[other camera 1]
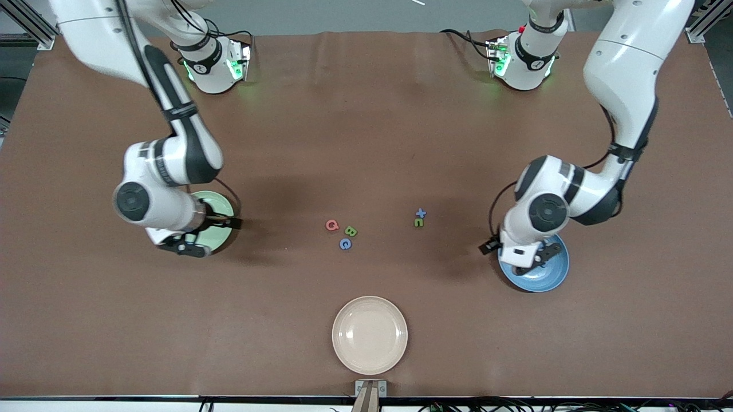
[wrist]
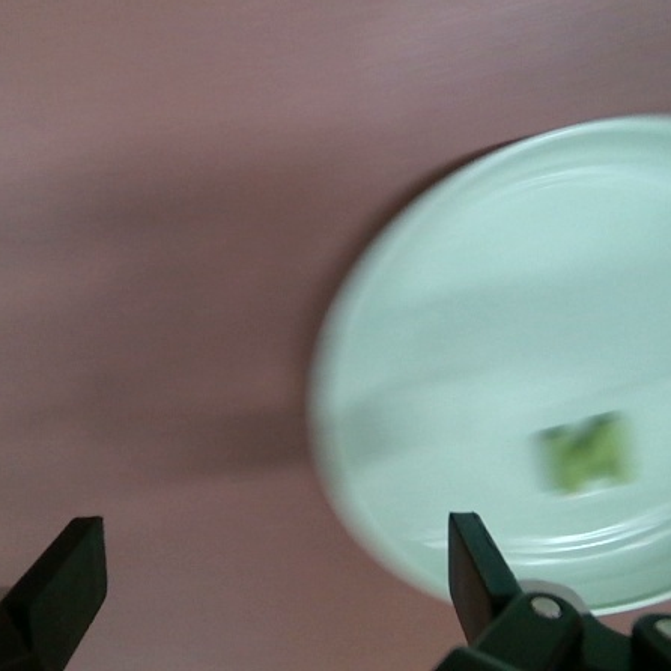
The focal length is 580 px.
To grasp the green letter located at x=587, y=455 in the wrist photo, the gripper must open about 3.6 cm.
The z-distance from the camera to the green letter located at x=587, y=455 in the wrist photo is 23.8 cm.
